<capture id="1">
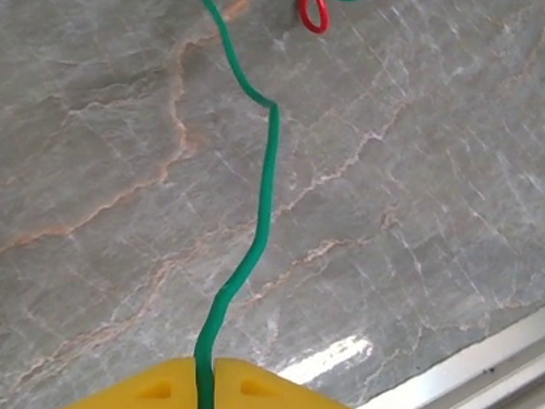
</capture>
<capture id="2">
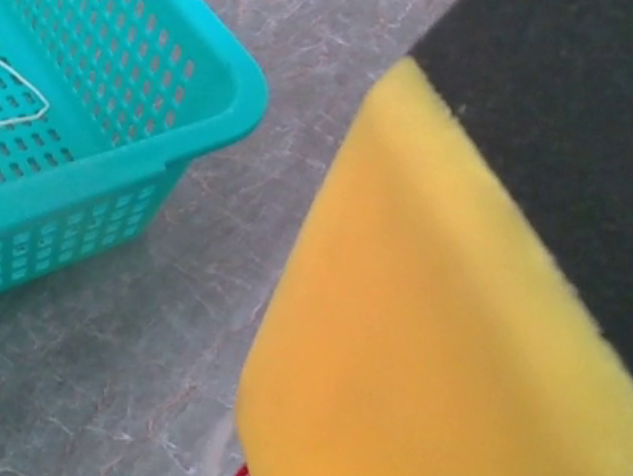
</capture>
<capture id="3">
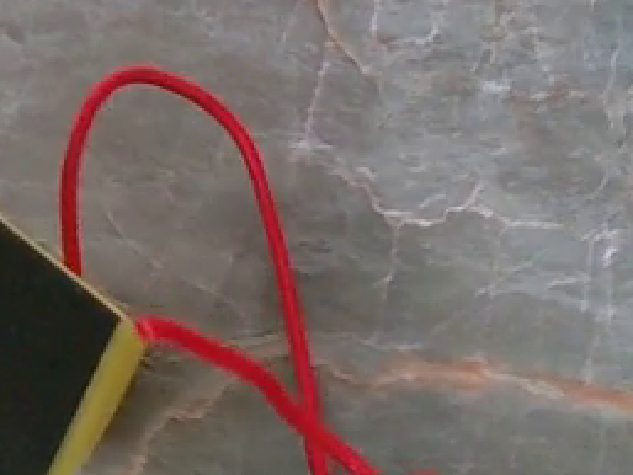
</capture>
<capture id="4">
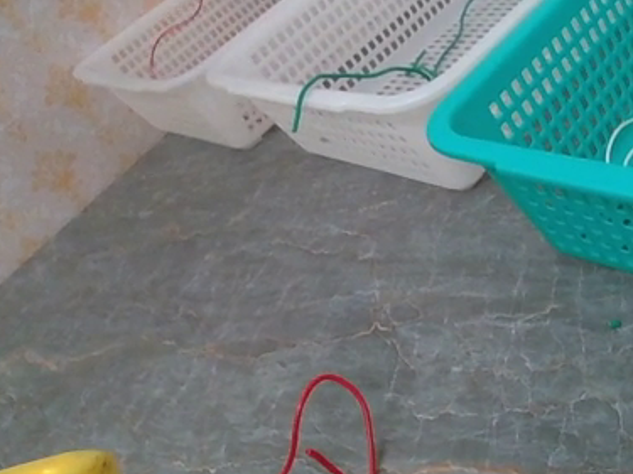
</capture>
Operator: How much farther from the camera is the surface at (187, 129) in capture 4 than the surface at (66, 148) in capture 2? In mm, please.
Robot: 349 millimetres
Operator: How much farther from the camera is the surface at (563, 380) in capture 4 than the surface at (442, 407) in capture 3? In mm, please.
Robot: 142 millimetres
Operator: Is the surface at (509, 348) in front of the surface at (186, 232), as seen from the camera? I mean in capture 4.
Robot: yes
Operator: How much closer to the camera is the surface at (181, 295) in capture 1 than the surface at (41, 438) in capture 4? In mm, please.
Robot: 251 millimetres
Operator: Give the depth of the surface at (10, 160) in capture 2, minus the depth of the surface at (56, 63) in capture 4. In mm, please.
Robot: -418 millimetres
